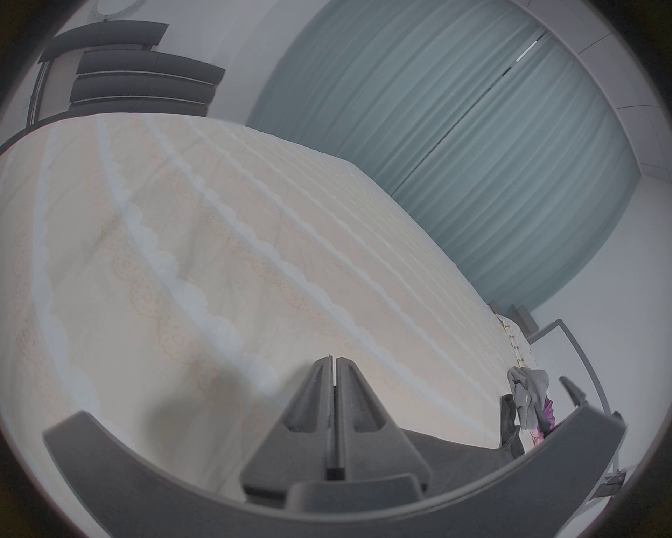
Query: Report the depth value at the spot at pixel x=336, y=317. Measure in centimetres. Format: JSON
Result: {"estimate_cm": 15.2}
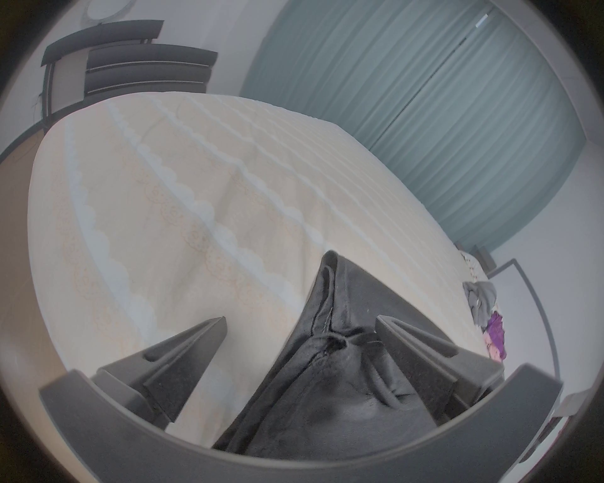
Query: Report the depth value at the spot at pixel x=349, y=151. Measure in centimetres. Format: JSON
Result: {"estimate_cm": 58.8}
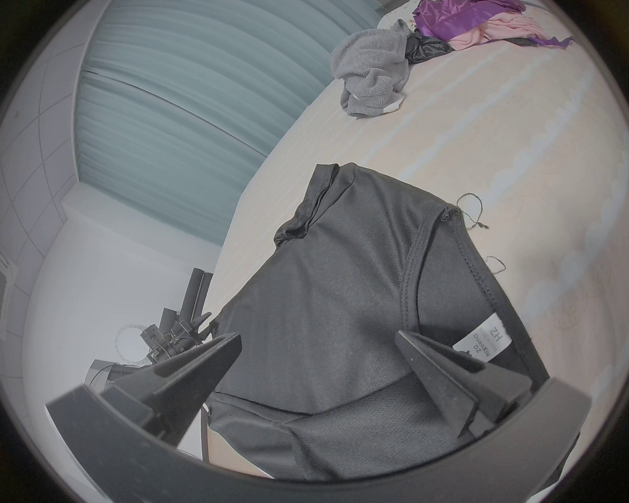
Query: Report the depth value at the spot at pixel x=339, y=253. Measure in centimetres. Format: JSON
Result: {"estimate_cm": 17.6}
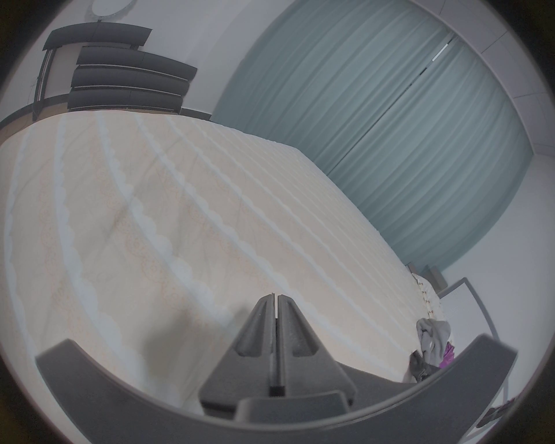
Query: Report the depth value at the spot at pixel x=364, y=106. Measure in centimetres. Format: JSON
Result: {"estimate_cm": 98.0}
